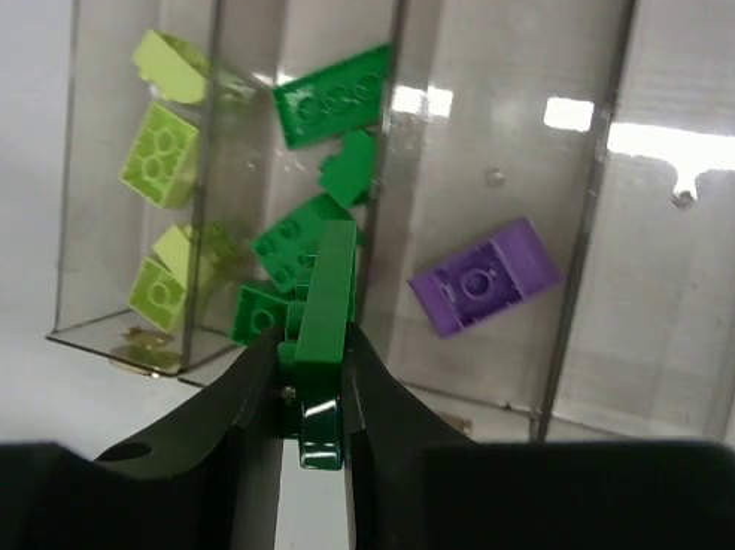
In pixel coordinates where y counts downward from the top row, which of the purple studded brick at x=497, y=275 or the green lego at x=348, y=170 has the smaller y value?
the green lego

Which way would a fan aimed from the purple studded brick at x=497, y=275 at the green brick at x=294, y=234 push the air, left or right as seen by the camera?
left

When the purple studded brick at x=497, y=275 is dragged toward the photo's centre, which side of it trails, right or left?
right

